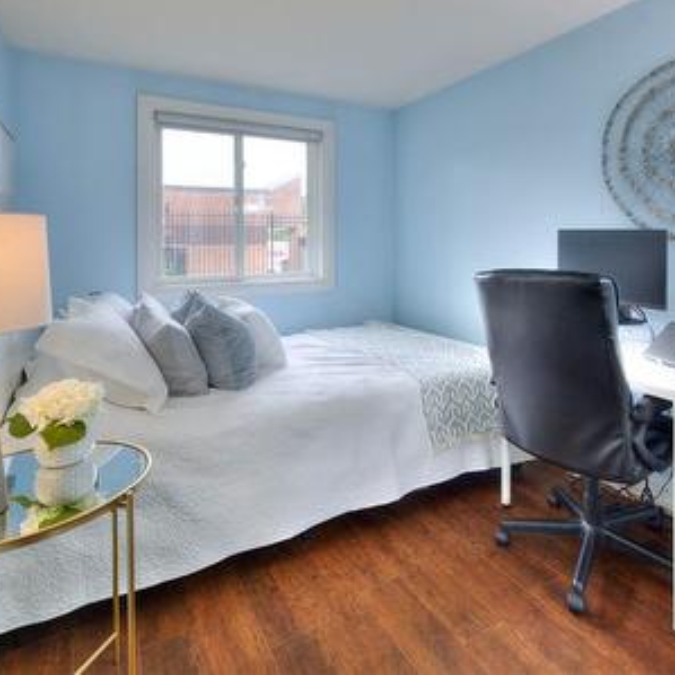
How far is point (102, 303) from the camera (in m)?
2.348
